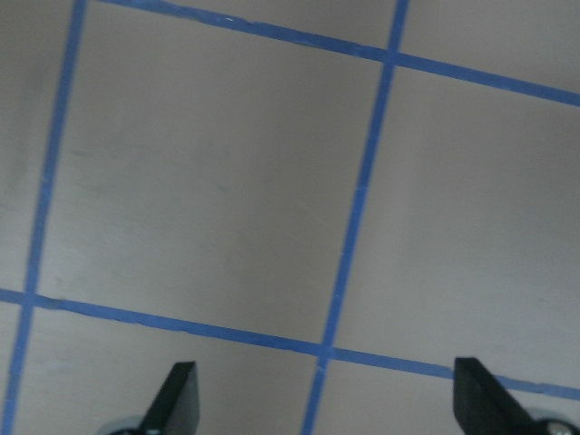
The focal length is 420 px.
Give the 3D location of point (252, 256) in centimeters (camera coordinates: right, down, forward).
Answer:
(-3.2, 3.1, 33.6)

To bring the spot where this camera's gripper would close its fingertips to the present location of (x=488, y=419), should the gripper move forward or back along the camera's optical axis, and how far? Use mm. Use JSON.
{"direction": "back", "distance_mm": 42}

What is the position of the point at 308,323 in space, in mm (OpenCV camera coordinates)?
(14, 87, 344)

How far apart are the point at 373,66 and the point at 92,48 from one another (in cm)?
21.4

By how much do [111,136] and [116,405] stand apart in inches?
8.49

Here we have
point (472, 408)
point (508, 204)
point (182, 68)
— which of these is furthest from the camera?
point (508, 204)

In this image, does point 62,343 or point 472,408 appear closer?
point 472,408

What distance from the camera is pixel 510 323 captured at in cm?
35.3

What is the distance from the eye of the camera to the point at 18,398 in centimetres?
33.6

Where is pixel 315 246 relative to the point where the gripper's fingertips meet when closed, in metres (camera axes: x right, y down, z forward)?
(0.007, -0.035, 0.178)

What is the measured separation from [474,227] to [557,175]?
81 millimetres

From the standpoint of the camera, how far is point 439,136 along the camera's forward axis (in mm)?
336

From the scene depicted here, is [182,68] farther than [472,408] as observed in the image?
Yes

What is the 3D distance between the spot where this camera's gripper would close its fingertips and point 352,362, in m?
0.20

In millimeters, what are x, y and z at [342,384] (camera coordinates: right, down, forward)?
(42, 139, 350)

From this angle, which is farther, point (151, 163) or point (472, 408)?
point (151, 163)

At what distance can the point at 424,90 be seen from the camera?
0.33 metres

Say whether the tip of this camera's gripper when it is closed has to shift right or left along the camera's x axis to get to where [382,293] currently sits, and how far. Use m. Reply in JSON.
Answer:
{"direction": "right", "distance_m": 0.063}

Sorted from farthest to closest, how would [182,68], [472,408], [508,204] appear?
[508,204]
[182,68]
[472,408]

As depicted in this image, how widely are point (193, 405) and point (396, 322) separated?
0.792ft

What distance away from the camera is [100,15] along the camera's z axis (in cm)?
31.4

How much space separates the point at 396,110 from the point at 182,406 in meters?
0.28

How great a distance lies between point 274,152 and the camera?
1.083 feet

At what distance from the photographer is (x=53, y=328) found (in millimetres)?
333

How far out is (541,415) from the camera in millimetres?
362

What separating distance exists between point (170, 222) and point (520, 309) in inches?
11.68

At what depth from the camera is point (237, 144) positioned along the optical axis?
0.33 m
